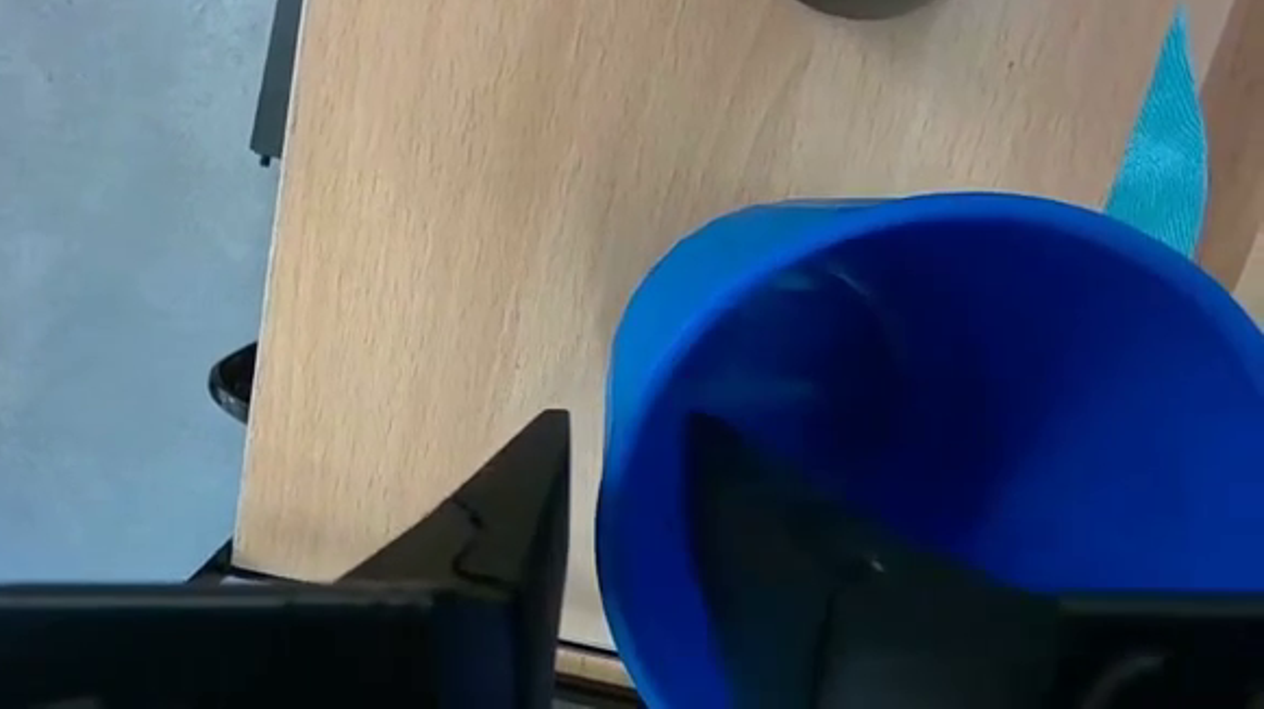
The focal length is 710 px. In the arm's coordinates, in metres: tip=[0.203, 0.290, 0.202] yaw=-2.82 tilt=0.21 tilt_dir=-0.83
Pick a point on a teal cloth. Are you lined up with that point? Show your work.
Teal cloth: pixel (1160, 185)
Spot straight below the gripper: (638, 446)
Error right in the image ~ 0.212 m
Error up in the image ~ 0.045 m
Image right, in the arm's axes = (cos(yaw), sin(yaw)) = (cos(-2.82), sin(-2.82)) = (-0.949, -0.316)
Image up, in the arm's axes = (-sin(yaw), cos(yaw)) = (0.316, -0.949)
Move = error right * image right + error up * image up = 0.212 * (-0.949, -0.316) + 0.045 * (0.316, -0.949) = (-0.187, -0.110) m
Target = tip + move = (0.203, 0.290) + (-0.187, -0.110) = (0.016, 0.180) m
Length of the move = sqrt((-0.187)**2 + (-0.110)**2) = 0.217 m
Lined up (within 0.02 m)? 0.217 >= 0.02, so no
